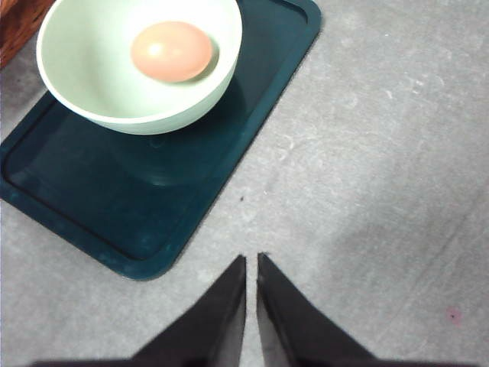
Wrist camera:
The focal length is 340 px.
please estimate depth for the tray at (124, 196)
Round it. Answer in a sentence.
The image puts the tray at (124, 196) at a depth of 25 cm.

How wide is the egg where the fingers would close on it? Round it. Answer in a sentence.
The egg is approximately 6 cm in width.

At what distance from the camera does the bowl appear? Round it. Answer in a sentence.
From the lens, the bowl is about 26 cm away.

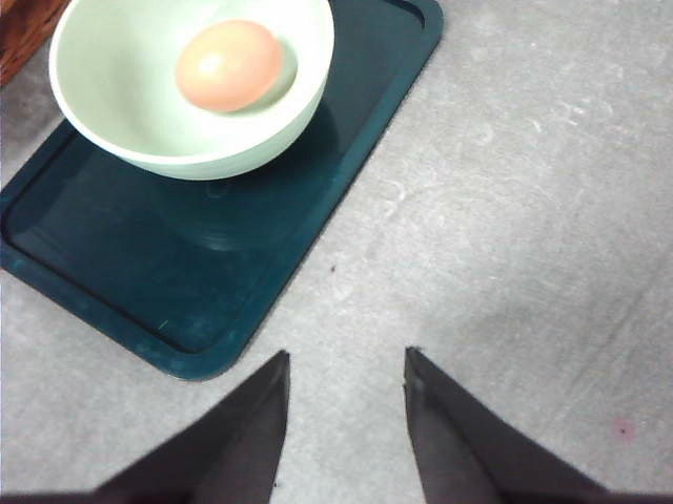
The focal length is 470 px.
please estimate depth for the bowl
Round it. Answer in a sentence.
The image puts the bowl at a depth of 26 cm.

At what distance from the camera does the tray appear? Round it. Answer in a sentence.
From the lens, the tray is about 25 cm away.

